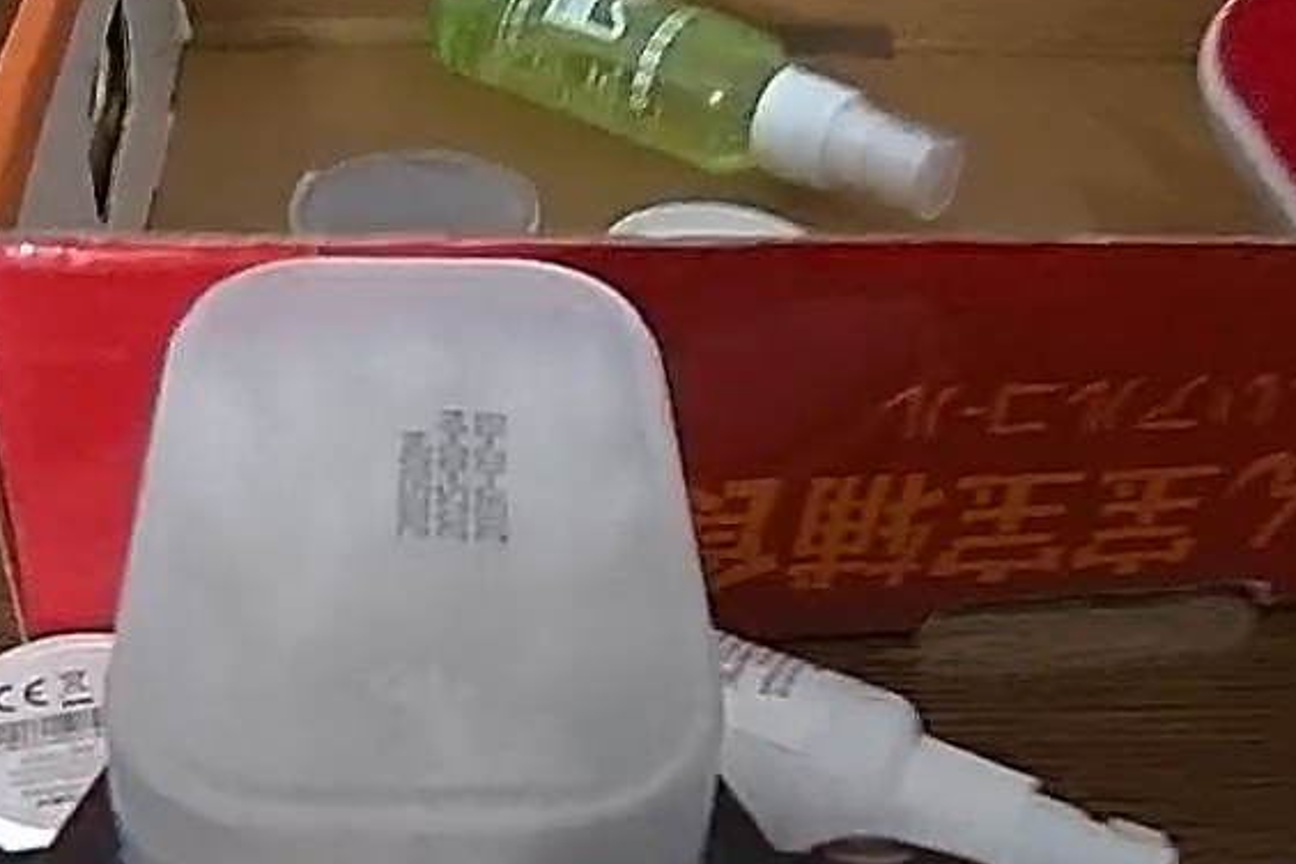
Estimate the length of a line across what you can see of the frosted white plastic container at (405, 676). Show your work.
True size ≈ 3.8 cm
Edges: (111, 756), (718, 756)
Size in pixels = 718 − 111 = 607 px
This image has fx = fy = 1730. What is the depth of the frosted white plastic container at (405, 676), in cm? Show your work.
Distance = focal length × true size / size in pixels = 1730 × 3.8 / 607 = 10.8 cm
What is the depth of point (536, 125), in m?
0.393
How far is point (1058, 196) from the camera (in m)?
0.374
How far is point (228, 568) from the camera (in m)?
0.116
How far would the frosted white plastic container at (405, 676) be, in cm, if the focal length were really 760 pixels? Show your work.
Distance = focal length × true size / size in pixels = 760 × 3.8 / 607 = 4.8 cm
